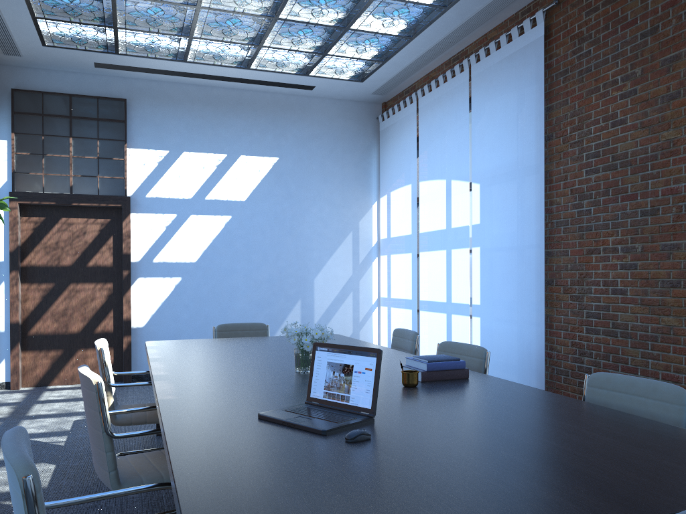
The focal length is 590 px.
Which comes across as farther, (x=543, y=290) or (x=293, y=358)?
(x=543, y=290)

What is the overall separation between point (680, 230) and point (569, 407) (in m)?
2.26

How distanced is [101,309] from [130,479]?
536 cm

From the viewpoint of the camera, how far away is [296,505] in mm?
1465

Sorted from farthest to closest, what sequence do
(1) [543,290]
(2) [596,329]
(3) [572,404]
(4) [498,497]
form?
1. (1) [543,290]
2. (2) [596,329]
3. (3) [572,404]
4. (4) [498,497]

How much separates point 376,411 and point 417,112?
6358 mm

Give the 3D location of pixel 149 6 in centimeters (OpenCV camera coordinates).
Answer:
(-188, -267, 577)

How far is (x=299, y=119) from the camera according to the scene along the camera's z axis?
857cm

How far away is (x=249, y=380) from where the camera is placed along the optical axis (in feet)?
10.6

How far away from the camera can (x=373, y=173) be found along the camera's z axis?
8.96m

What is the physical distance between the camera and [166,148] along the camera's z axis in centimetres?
796

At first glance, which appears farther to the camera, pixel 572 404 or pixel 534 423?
pixel 572 404

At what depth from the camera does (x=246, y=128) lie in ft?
27.3

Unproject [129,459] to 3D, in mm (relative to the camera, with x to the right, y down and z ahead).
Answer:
(-1141, 957, 3174)

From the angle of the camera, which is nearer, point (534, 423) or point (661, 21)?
point (534, 423)

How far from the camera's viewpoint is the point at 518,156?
5.70 m

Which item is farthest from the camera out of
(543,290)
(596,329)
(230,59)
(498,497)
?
(230,59)

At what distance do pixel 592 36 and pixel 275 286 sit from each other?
513 cm

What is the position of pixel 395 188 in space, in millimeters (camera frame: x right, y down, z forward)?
(741, -1302, 8367)

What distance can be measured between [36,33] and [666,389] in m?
6.81

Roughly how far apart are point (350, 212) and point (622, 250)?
4.77m

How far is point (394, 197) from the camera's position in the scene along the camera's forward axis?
8395 mm

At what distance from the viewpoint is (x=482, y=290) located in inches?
249
